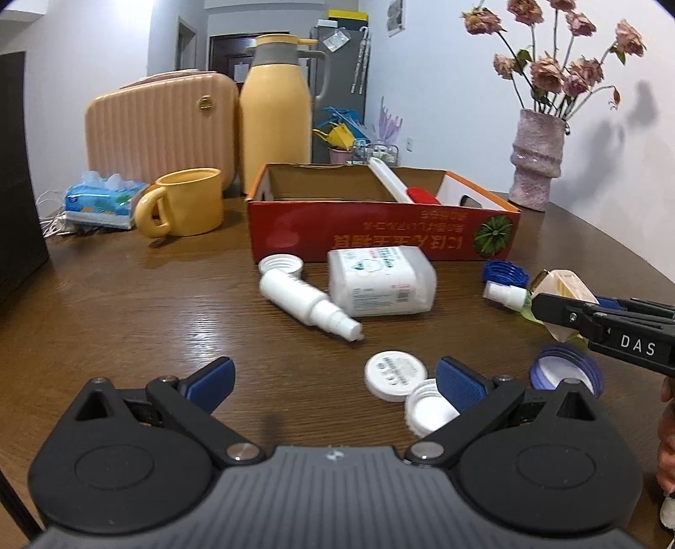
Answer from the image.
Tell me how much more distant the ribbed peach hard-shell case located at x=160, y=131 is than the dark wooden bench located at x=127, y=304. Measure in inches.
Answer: 7.4 inches
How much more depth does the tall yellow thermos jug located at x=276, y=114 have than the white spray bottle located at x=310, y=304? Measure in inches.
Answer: 9.8 inches
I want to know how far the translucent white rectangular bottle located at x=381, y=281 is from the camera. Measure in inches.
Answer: 9.6 inches
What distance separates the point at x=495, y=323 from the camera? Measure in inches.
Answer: 10.4 inches
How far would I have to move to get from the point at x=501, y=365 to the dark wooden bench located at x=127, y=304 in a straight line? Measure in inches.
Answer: 13.4 inches
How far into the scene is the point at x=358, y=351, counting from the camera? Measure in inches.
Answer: 9.1 inches
